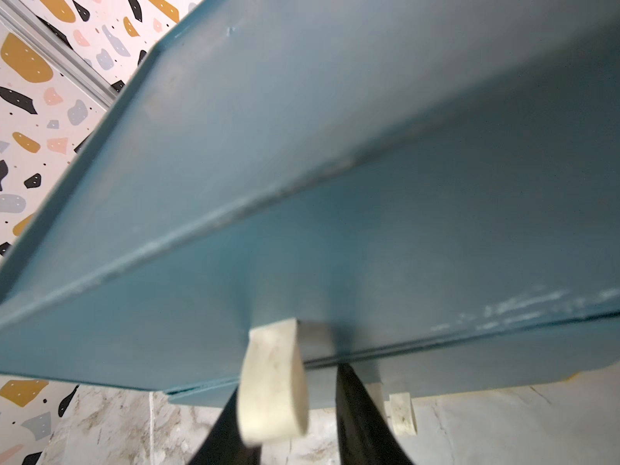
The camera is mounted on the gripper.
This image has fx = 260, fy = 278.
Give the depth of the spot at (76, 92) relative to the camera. Approximately 46cm.
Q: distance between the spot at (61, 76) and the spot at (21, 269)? They're about 57cm apart.
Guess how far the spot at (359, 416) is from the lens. Depth: 7cm.
